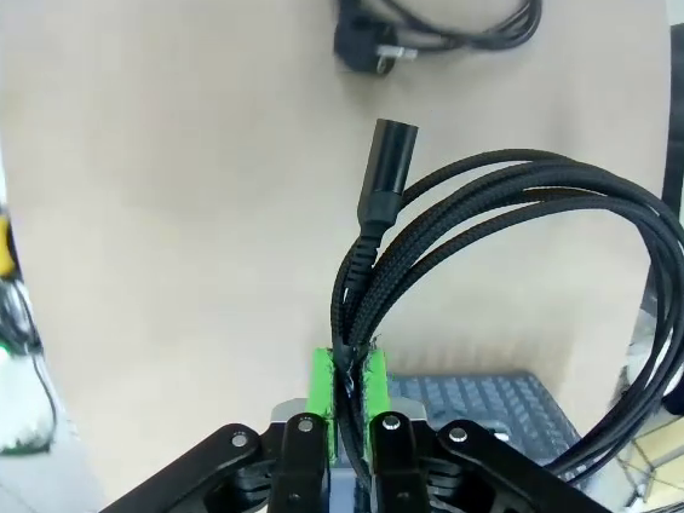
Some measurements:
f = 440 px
farthest of the spot at pixel (122, 228) and the spot at pixel (242, 62): The spot at pixel (122, 228).
farther of the spot at pixel (75, 41) and the spot at pixel (412, 467): The spot at pixel (75, 41).
true distance the spot at pixel (122, 228) to the spot at pixel (412, 467): 0.328 metres.
deeper of the spot at pixel (515, 188) and the spot at pixel (406, 323): The spot at pixel (406, 323).
real distance the spot at pixel (242, 62) to the spot at pixel (406, 323): 0.242 metres.
the spot at pixel (75, 41) / the spot at pixel (515, 188) distance: 0.349 metres.
